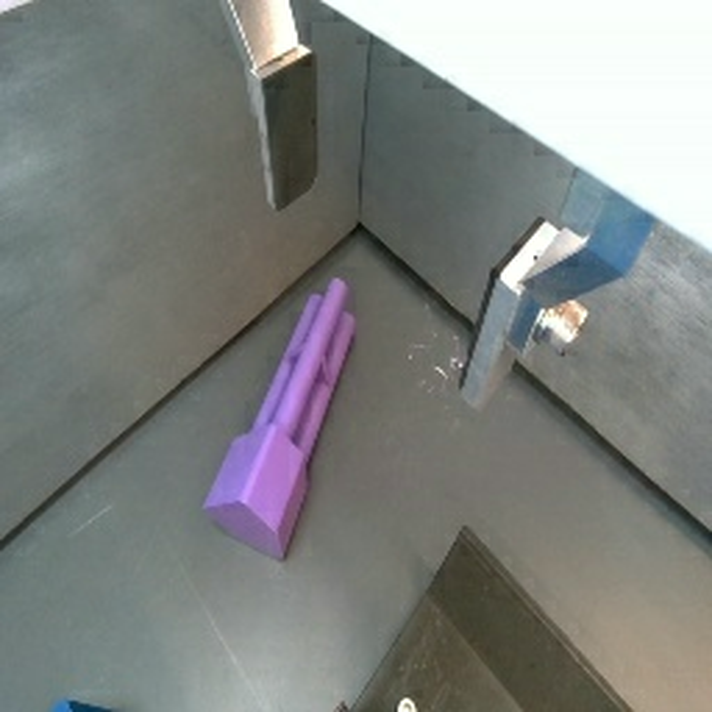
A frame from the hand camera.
[request] Depth of point (510, 410) from the viewer?
[reply] It's about 32.7 centimeters away.
[request] How far are point (362, 390) and point (596, 151) from each other?
[reply] About 27.5 centimeters, straight-line.
[request] What is the distance between the camera and point (349, 226)?
[reply] Its depth is about 40.1 centimeters.
[request] Guess how far point (262, 95) is from the lens.
[reply] It's 12.0 centimeters away.
[request] What is the true 3D distance from point (349, 226) to point (262, 95)?
[reply] Around 28.5 centimeters, point to point.
[request] What's the camera-distance offset of point (627, 524) beyond point (596, 151)?
[reply] Depth difference is 22.2 centimeters.
[request] distance from camera to point (362, 390)?
[reply] That's 33.6 centimeters.
[request] Distance between point (627, 524) and point (510, 410) please
[reply] My estimate is 9.2 centimeters.
